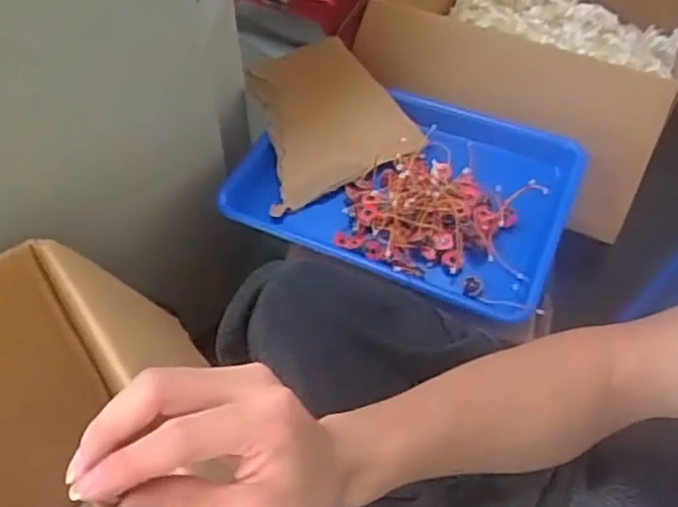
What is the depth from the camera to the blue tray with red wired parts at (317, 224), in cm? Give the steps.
Edges: (251, 147), (556, 251)
True size parallel to the image plane: about 34.2 cm
Size in the image = sqrt((556 - 251)^2 + (251 - 147)^2) = 322 px
Focal length: about 700 px
Distance = focal length * true size / size in the image = 700 * 34.2 / 322 = 74.3 cm
